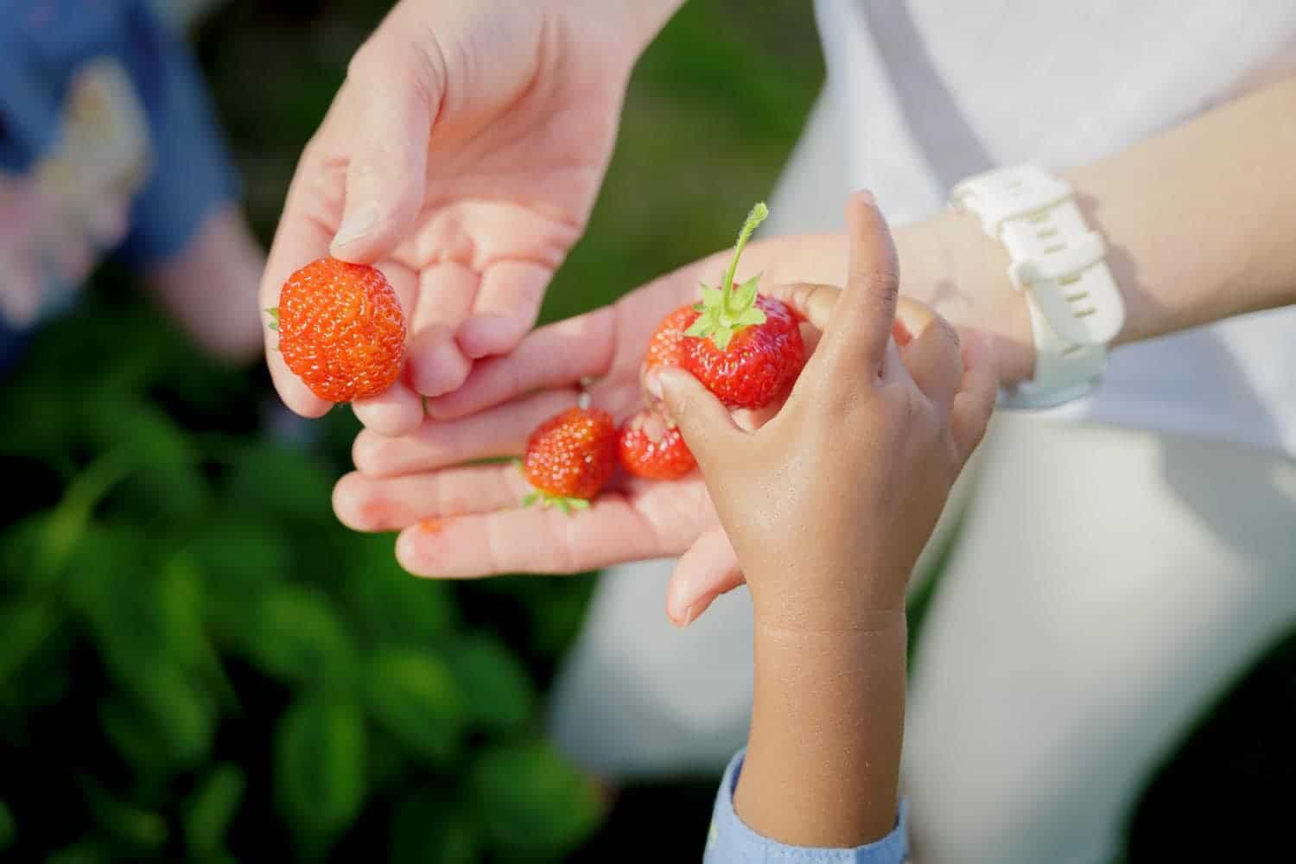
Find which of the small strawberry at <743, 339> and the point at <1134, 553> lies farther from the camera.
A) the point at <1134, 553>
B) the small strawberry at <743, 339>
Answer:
A
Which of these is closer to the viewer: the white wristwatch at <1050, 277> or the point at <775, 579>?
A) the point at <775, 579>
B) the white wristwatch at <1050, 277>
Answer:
A
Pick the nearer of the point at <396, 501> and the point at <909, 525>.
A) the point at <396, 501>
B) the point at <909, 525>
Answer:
B
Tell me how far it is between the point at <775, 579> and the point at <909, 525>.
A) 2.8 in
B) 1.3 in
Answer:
B
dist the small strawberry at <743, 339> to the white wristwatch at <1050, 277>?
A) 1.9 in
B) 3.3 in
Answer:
B
